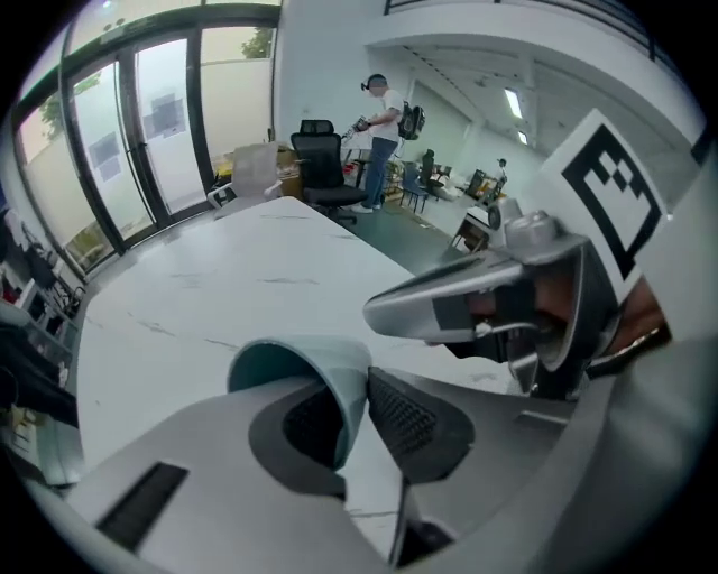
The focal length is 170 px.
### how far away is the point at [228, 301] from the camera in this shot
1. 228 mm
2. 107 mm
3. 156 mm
1

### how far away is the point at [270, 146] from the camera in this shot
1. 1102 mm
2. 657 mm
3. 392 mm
1

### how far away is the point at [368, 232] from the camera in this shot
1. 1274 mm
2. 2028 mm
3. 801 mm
2

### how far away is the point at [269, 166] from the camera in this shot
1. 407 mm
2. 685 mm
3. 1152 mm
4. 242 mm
3

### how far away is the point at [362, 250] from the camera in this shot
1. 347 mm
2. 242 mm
1

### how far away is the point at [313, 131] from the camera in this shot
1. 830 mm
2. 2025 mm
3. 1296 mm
3

